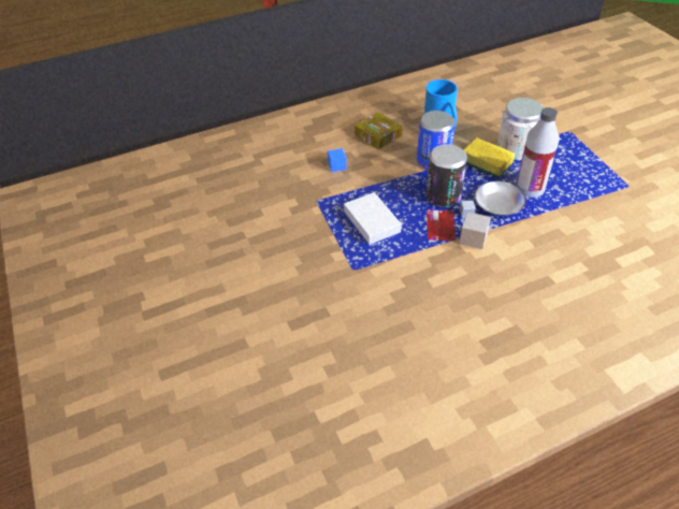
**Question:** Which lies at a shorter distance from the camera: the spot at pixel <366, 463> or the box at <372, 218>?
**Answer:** the spot at pixel <366, 463>

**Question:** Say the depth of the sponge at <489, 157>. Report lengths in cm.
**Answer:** 134 centimeters

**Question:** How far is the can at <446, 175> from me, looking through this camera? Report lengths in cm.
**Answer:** 122 centimeters

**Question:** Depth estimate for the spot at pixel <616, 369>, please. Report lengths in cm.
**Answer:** 101 centimeters

